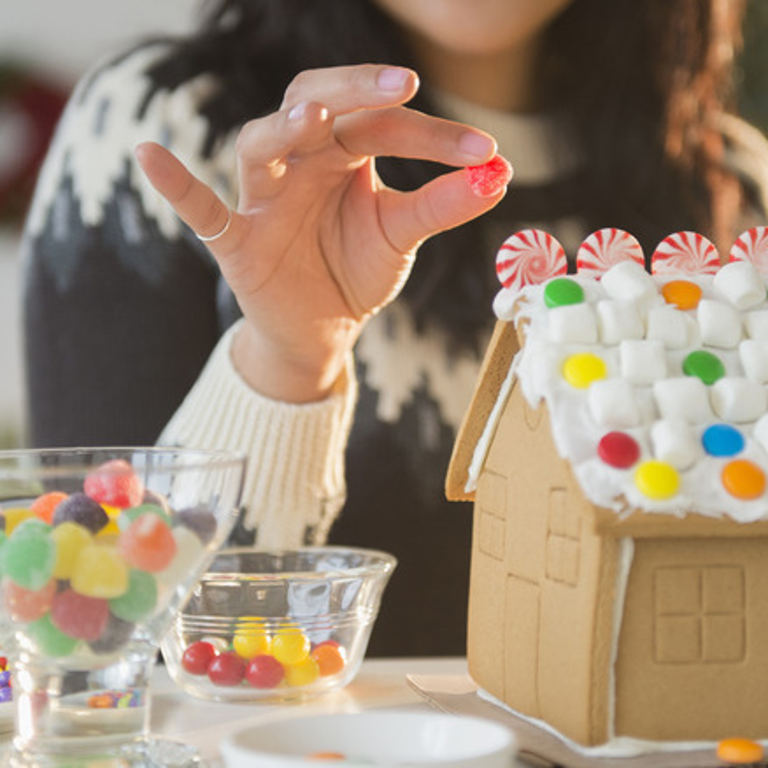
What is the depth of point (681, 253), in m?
0.69
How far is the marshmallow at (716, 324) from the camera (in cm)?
64.2
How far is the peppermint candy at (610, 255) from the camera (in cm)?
68.2
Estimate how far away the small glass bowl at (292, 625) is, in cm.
73.4
